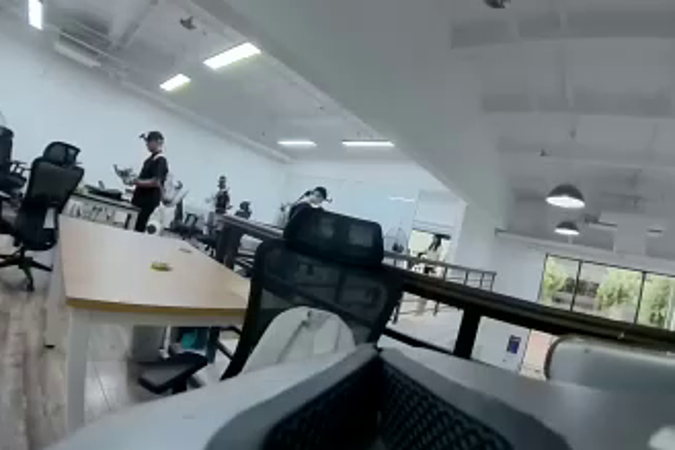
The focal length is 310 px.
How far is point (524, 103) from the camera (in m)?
3.976
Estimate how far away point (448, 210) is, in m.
5.370
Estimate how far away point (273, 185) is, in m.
6.487
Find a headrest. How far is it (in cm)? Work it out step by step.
Position in the image: (343, 239)
Edges: (287, 226), (383, 248)
Apparent span = √((383 − 287)² + (248 − 226)²) = 98 px
True span ≈ 34.6 cm
Distance from the camera = focal length × true span / apparent span = 310 × 34.6 / 98 = 109.4 cm
